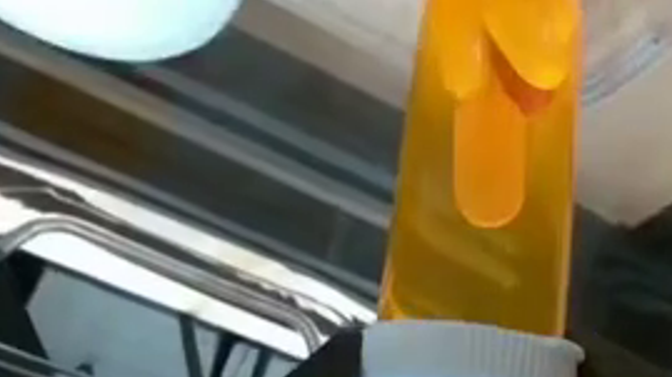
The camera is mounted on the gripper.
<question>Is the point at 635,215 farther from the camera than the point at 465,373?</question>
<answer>yep</answer>
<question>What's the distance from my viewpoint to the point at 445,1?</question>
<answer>approximately 10.4 centimetres</answer>
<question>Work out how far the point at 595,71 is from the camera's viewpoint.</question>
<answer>approximately 18.5 centimetres</answer>
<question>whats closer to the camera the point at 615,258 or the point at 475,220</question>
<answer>the point at 475,220</answer>
